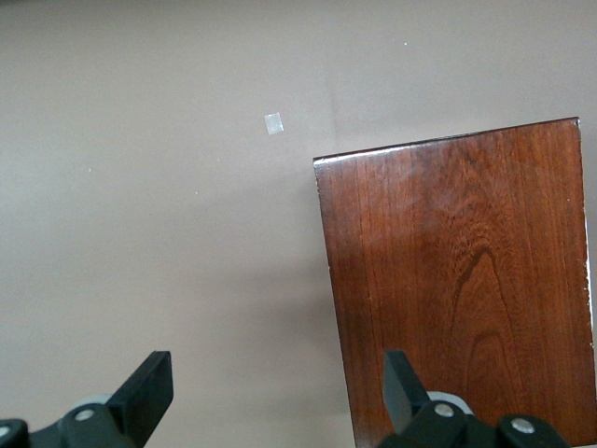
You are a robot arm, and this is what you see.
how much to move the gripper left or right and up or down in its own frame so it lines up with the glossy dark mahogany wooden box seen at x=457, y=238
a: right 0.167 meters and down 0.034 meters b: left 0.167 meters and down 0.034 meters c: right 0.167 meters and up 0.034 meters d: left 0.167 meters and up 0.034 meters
c: right 0.167 meters and up 0.034 meters
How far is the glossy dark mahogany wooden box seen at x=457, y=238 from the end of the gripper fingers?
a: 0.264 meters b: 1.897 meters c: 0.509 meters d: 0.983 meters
a: 0.264 meters
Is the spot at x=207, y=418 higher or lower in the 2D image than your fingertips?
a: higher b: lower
b: lower
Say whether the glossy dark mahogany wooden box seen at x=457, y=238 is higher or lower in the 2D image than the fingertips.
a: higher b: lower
a: higher
